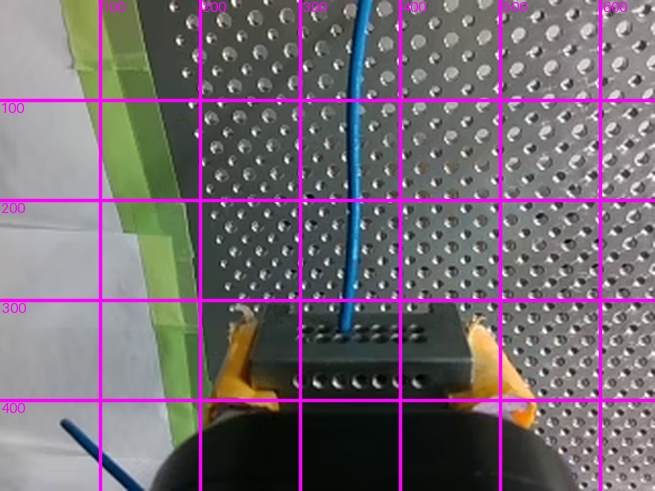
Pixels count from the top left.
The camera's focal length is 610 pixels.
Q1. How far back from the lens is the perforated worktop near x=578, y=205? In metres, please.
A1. 0.412

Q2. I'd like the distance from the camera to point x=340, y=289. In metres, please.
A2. 0.466

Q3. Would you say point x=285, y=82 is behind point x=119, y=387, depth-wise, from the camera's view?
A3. No

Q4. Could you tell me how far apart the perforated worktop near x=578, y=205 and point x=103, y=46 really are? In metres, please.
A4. 0.330

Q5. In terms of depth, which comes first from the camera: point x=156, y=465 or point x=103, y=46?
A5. point x=103, y=46

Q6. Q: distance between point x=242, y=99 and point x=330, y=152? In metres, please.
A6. 0.067

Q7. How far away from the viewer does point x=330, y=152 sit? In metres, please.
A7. 0.419

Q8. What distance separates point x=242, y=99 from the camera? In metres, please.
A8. 0.412

